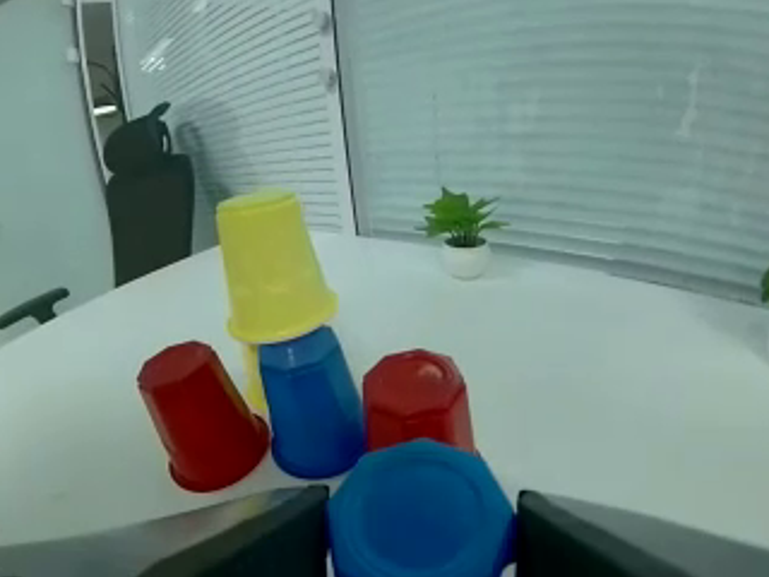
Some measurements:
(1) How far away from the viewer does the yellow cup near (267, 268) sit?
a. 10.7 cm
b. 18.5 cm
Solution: b
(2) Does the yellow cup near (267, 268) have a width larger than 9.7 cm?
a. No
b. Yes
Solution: a
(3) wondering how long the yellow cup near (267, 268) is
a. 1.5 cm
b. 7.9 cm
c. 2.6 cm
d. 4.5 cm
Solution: b
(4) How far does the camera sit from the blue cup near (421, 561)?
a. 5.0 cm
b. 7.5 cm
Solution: b
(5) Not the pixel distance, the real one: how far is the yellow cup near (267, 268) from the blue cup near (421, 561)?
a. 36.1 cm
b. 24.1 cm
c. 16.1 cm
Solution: c
